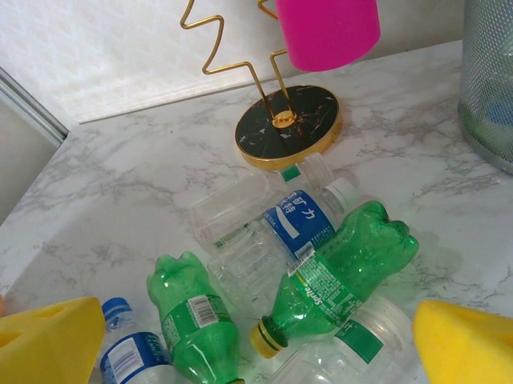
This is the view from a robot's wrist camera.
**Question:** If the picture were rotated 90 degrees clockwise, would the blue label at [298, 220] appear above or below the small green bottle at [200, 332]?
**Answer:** below

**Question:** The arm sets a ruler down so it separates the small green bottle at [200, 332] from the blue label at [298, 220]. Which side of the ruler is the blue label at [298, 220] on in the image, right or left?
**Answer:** right

